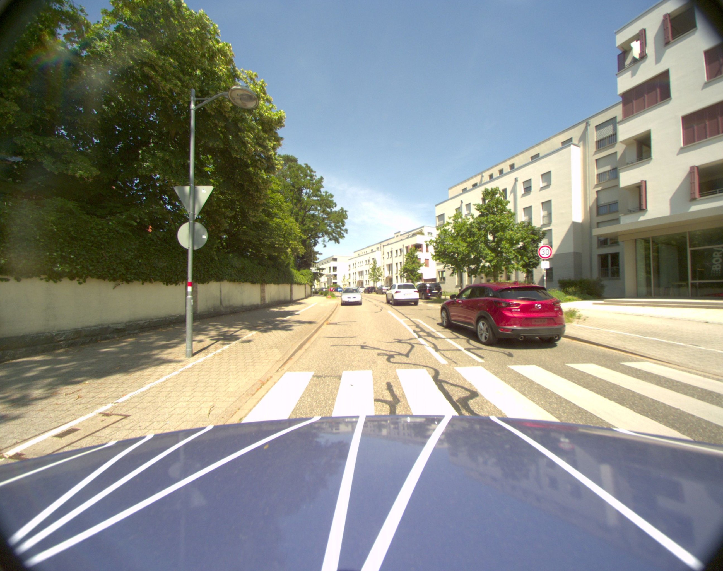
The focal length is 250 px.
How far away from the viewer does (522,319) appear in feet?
16.3

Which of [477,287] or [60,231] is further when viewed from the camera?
[477,287]

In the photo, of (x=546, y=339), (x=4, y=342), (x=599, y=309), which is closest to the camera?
(x=546, y=339)

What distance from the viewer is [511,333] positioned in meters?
5.08

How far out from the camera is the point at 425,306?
17.5m

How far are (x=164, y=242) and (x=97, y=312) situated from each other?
2.74 metres

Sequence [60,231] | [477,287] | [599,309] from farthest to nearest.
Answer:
[477,287] → [599,309] → [60,231]

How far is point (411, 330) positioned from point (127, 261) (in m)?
8.78

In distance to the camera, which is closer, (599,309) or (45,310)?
(45,310)

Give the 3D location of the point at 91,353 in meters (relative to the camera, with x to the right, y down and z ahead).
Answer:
(-6.46, 1.56, 6.05)

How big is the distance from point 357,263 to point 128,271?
71.7 meters

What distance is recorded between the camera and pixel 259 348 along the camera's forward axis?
6.55 meters

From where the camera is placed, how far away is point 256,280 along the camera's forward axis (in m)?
14.0

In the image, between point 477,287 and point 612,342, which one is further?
point 477,287

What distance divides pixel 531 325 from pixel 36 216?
10500mm

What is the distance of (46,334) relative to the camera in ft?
18.5

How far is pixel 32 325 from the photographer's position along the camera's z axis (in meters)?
5.44

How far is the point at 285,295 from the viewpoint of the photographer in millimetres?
19575

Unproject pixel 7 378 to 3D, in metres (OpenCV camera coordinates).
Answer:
(-6.46, 1.63, 4.61)

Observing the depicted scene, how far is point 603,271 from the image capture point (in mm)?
22326

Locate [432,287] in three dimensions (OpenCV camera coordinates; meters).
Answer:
(6.98, -0.09, 25.36)

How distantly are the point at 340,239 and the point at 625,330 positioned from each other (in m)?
29.5

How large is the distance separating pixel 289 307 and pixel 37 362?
11.8m
